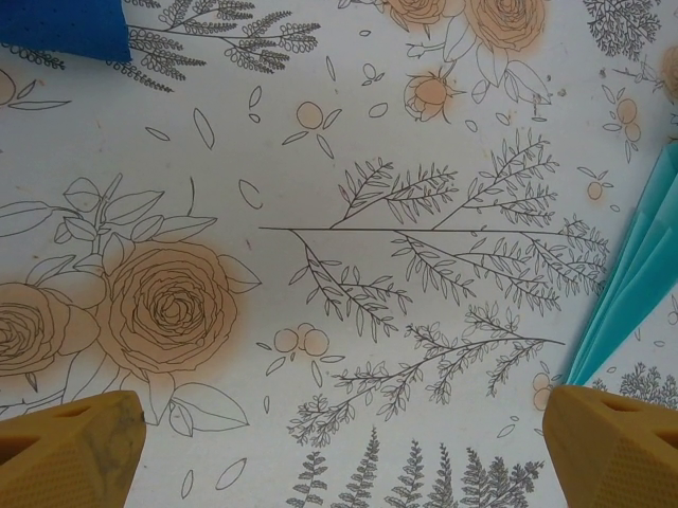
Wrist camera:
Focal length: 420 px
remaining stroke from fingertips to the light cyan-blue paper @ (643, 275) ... 10.3 centimetres
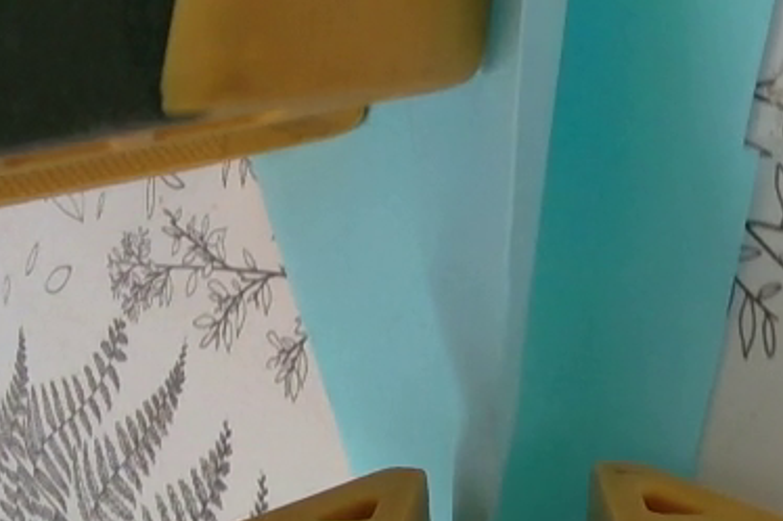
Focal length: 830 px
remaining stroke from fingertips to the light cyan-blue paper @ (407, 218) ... 3.7 centimetres
